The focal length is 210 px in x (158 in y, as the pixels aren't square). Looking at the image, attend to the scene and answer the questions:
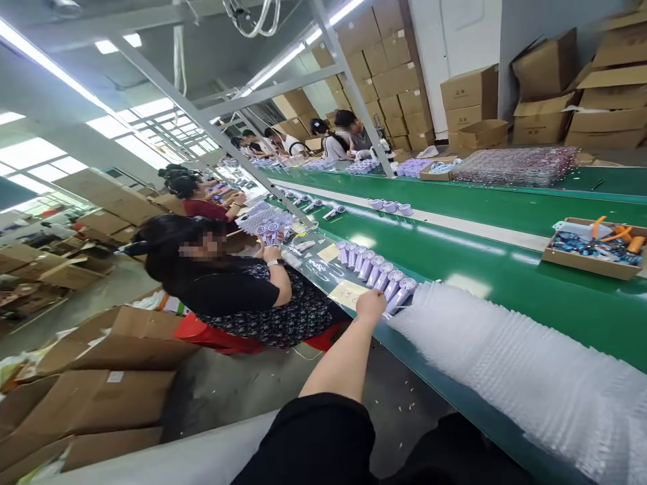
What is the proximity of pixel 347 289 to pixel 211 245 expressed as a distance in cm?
64.7

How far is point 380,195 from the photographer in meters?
1.76

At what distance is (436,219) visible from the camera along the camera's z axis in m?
0.89

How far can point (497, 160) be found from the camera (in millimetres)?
891

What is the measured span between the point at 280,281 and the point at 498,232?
36.14 inches

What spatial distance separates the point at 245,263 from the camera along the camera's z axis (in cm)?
105.2

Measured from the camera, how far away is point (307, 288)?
1103mm

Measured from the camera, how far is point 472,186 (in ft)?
3.12

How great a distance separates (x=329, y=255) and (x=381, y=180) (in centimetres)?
106.4

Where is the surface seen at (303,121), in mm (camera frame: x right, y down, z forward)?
(-280, -2485, 3452)

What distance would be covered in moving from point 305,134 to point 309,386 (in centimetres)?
414.0

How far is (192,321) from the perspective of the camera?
1.84 metres

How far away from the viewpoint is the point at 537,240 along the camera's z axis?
541mm

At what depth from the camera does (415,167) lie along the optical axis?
1302 millimetres

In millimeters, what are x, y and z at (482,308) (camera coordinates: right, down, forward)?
(370, 211, 424)

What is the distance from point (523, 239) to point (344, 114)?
1994 millimetres

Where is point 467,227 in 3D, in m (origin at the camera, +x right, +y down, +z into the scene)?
(0.590, -0.085, 0.765)

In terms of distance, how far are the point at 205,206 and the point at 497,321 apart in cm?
243.9
